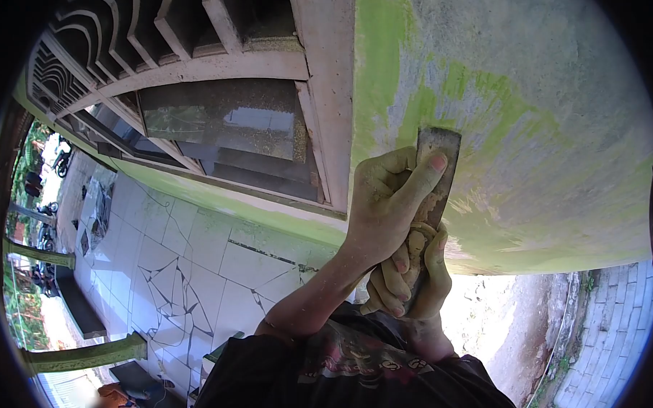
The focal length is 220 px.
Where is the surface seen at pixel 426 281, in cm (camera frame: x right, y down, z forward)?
(9.6, 7.3, 18.7)

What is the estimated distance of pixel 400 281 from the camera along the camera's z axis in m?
0.188

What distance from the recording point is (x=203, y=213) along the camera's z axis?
7.068ft

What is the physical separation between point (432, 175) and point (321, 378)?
0.779 ft

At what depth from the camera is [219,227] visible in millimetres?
2120

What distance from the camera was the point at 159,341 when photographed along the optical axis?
1824mm

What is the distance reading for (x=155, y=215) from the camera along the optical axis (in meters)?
2.253

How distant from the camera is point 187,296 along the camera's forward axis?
1955mm

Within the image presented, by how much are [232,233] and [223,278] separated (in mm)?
475

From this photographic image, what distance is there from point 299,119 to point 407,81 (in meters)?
0.181

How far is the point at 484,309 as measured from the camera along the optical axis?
1859mm

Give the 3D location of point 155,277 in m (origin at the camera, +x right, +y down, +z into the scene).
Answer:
(-2.110, 0.862, 2.000)

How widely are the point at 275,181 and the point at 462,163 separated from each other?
50.7 centimetres

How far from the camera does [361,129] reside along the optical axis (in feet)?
0.654

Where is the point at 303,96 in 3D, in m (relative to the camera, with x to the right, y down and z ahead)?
(-0.025, -0.115, 0.217)

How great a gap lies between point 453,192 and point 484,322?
105.00 inches

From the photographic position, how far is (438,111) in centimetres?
14.0

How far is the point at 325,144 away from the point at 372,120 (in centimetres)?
12.4
